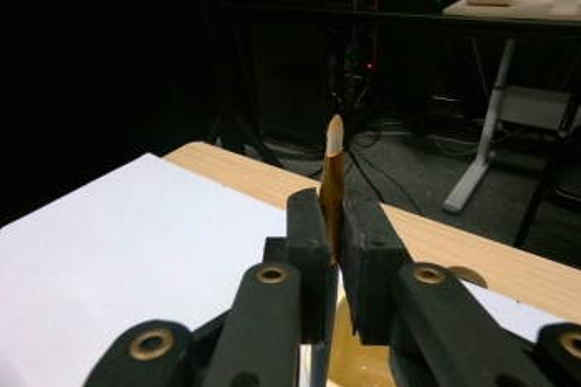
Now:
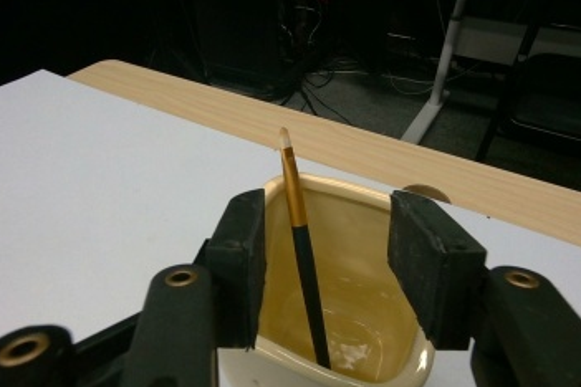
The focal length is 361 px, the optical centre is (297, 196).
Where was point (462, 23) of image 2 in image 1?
[505, 92]
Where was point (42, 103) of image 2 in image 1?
[150, 183]
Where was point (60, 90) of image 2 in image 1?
[161, 171]
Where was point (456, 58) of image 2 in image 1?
[501, 121]
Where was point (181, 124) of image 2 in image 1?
[259, 206]
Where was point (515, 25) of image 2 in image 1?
[559, 93]
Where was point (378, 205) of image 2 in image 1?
hidden
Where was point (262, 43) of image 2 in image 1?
[314, 109]
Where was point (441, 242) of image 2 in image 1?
on the gripper
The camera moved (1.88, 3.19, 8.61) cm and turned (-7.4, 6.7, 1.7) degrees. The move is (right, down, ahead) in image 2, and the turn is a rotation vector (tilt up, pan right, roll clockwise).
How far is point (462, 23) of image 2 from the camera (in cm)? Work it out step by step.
In image 1: (505, 92)
Lens distortion: small
With the camera's turn undone = (505, 92) rotated by (7.4, -6.7, -1.7) degrees = (456, 41)
Shift in y = 41 - 23 = 18 px
Pixels from centre = 41 - 196 = -155 px
Depth = (focal length × move down - pixels from centre × move ahead) / shift = (361 × 3.19 - (-155) × 8.61) / 18 = (1151.59 - (-1334.55)) / 18 = 2486.14 / 18 = 138.1 cm
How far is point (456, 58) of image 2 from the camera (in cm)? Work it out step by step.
In image 1: (501, 121)
Lens distortion: small
With the camera's turn undone = (501, 121) rotated by (7.4, -6.7, -1.7) degrees = (452, 71)
Shift in y = 71 - 58 = 13 px
Pixels from centre = 71 - 196 = -125 px
Depth = (focal length × move down - pixels from centre × move ahead) / shift = (361 × 3.19 - (-125) × 8.61) / 13 = (1151.59 - (-1076.25)) / 13 = 2227.84 / 13 = 171.4 cm
